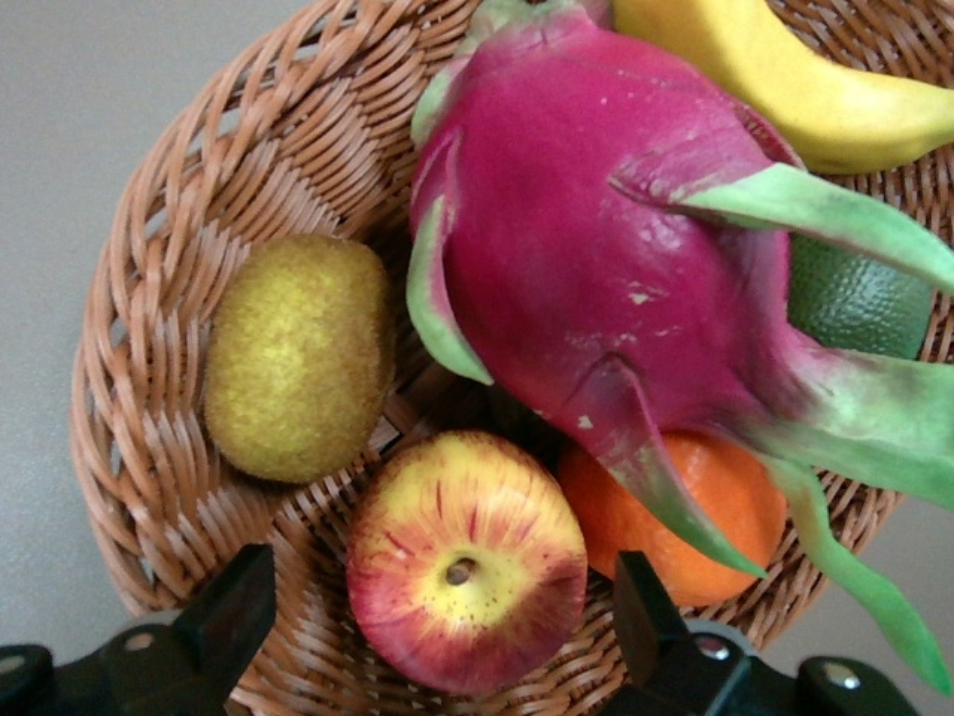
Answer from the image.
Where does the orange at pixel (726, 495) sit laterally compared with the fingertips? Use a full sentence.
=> The arm's lateral step to align the jaws with the orange at pixel (726, 495) is 8.2 centimetres to the right.
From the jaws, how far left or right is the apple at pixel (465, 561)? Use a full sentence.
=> Measured sideways from the fingers, the position of the apple at pixel (465, 561) is 0.6 centimetres to the right.
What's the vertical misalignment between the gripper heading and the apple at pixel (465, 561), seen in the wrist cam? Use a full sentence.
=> From the hand camera's perspective, the apple at pixel (465, 561) is offset from the gripper centerline by 0.8 centimetres up.
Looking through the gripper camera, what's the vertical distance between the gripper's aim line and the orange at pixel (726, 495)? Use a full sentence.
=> In the eye-in-hand camera, the up/down gap between the gripper's aim and the orange at pixel (726, 495) is 2.3 centimetres up.
